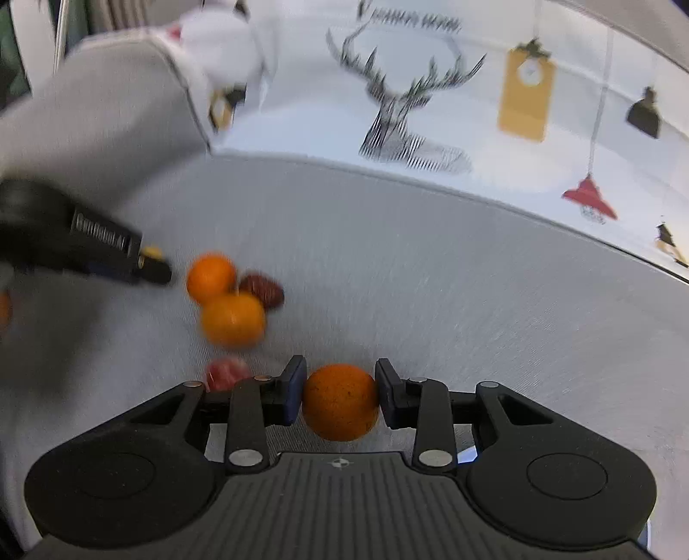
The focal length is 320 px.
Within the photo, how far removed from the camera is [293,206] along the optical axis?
11.10 inches

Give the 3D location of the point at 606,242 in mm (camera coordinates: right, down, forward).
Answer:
(279, -50, 250)

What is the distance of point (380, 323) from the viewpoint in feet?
0.695

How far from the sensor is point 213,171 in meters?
0.324

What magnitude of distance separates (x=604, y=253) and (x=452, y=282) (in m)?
0.184

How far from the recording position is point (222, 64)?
0.991 ft

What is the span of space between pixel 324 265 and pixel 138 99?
25.0 cm

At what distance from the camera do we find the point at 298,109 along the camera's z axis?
0.375 metres

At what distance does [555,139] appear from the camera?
0.966 ft

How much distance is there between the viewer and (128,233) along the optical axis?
0.135 meters

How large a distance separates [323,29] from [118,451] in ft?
1.464

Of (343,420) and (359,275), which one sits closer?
(343,420)

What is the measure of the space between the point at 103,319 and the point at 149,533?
249mm

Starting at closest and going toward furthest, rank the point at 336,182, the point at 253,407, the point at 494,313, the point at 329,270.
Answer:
1. the point at 253,407
2. the point at 494,313
3. the point at 329,270
4. the point at 336,182

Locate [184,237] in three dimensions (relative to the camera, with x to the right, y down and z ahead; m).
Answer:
(-0.141, -0.047, 0.264)

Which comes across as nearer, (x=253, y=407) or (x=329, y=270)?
(x=253, y=407)

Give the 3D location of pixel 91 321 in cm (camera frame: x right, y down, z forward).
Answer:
(-21.2, 2.7, 21.3)

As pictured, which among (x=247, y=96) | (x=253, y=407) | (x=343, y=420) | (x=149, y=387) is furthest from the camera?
(x=247, y=96)

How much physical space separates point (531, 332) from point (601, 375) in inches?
2.75

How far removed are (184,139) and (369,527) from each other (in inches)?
15.11

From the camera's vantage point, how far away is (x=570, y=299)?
21.4cm

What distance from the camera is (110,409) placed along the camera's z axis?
0.557 feet

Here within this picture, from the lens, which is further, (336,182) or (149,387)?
(336,182)
